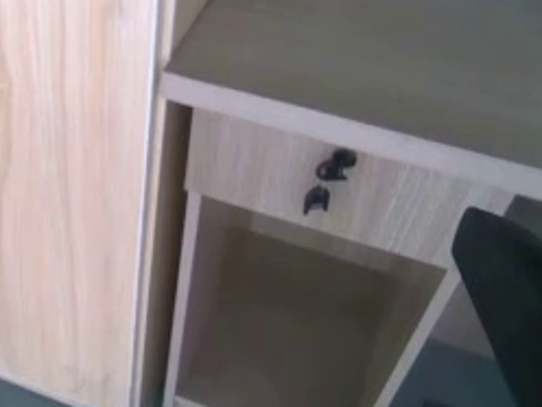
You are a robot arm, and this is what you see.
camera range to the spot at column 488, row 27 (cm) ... 71.8
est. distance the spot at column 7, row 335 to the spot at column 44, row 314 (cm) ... 8.7
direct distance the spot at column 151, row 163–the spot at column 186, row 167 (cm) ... 3.2
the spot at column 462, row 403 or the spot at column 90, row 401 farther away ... spot at column 462, row 403
